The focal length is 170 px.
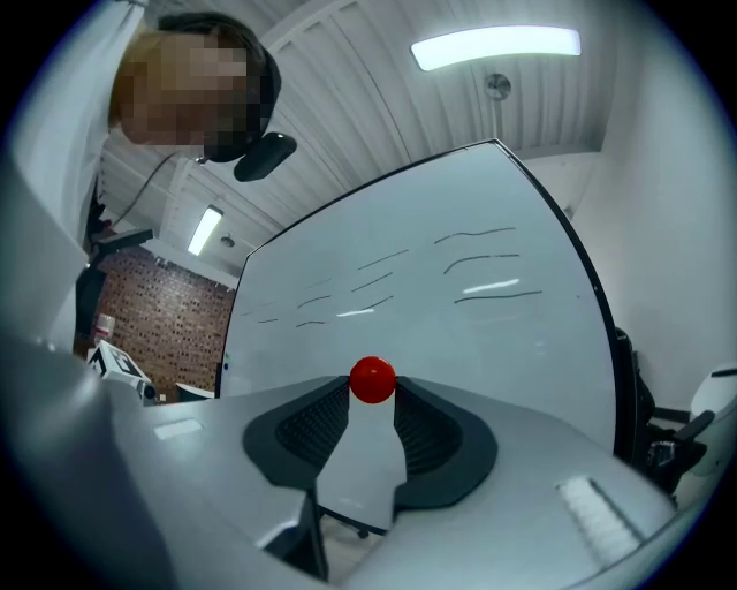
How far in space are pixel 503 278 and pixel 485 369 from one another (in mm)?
130

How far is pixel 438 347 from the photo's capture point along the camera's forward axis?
0.23 metres

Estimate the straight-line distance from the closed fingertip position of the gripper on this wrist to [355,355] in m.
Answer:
0.20

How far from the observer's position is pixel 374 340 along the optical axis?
28.9 cm

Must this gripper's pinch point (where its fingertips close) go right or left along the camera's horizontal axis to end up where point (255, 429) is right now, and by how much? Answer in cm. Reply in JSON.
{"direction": "left", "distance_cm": 3.4}

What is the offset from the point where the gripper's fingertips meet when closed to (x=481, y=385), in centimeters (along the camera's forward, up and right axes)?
(8.1, -6.9, 14.8)

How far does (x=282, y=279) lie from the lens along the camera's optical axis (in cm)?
49.3

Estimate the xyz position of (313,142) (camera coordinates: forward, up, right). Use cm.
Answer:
(112.5, 120.7, -47.7)

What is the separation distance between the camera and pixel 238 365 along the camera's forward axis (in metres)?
0.47

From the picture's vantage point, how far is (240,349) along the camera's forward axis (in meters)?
0.49

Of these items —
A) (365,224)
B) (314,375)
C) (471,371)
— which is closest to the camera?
(471,371)

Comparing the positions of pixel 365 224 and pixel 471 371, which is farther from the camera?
pixel 365 224

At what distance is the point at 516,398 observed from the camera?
158 millimetres

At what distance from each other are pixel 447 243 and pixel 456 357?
0.19 metres

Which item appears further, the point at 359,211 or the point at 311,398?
the point at 359,211

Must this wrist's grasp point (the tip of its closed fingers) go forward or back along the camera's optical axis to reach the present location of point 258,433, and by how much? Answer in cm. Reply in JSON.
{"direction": "back", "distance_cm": 6.4}

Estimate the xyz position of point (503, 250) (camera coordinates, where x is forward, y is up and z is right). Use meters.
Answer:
(0.229, 0.062, 0.203)

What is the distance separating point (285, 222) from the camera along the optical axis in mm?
1847

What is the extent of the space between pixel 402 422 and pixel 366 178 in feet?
5.88

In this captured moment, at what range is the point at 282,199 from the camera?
5.164 feet

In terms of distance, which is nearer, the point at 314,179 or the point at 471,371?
the point at 471,371

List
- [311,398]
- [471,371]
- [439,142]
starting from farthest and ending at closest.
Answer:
[439,142] > [471,371] > [311,398]

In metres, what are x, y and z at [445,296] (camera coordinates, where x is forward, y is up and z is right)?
(0.256, -0.009, 0.111)

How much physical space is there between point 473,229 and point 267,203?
2.01 metres

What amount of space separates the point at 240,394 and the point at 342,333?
438 mm

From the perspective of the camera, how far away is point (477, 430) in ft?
0.15

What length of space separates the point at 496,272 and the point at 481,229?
0.08 metres
